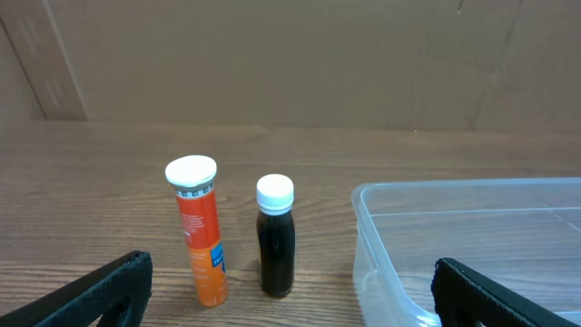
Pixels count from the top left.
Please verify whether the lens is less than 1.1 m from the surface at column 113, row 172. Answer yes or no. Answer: yes
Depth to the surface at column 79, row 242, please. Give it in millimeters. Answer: 327
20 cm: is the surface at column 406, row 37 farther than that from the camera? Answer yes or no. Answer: yes
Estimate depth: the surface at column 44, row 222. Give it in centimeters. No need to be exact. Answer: 35
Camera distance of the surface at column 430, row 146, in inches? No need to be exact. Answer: 22
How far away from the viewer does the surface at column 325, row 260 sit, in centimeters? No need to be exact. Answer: 31
